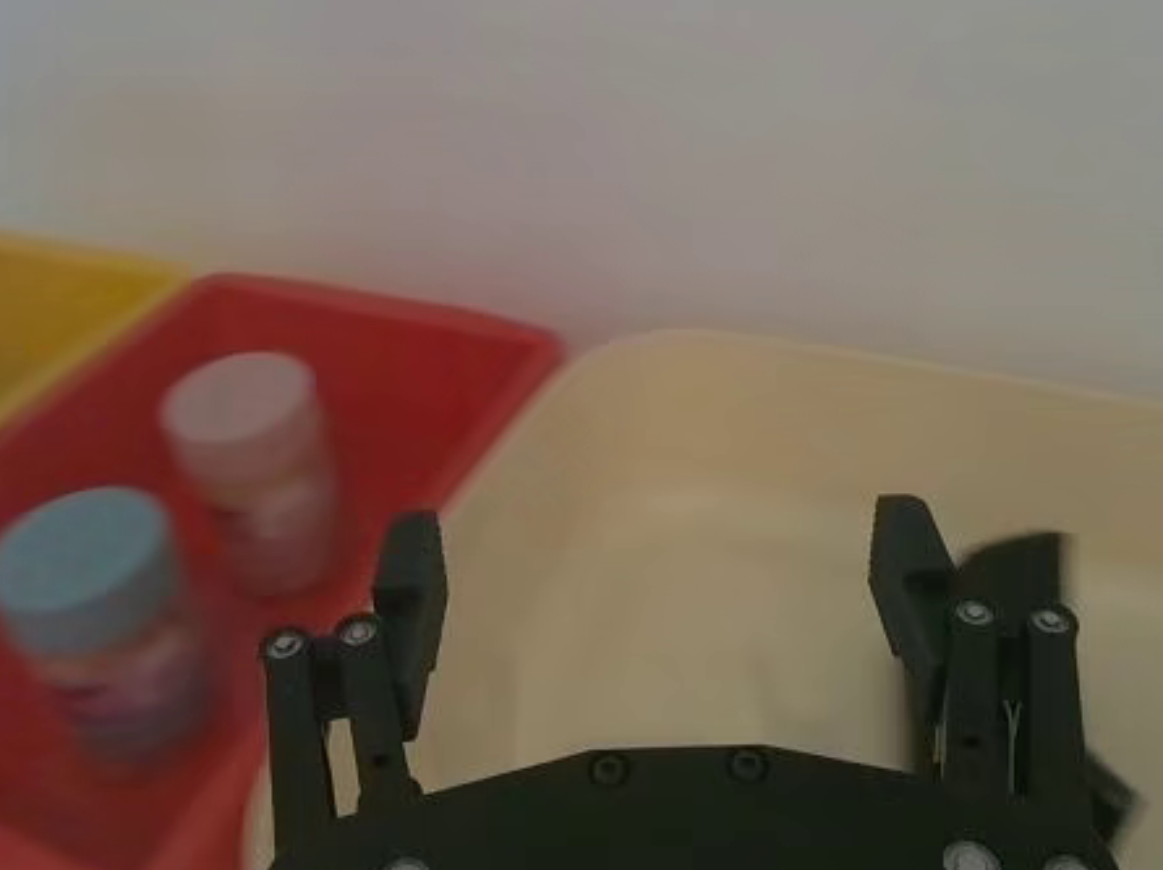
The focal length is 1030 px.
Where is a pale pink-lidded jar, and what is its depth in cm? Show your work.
Position in the image: (246, 419)
Opposite edges: (228, 356), (282, 590)
Size in pixels = √((282 - 228)² + (590 - 356)²) = 240 px
Real size ≈ 9.0 cm
Distance from the camera = focal length × real size / size in pixels = 1030 × 9.0 / 240 = 38.6 cm
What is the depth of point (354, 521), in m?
0.41
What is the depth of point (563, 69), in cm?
42.6
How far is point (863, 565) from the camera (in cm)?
38.6
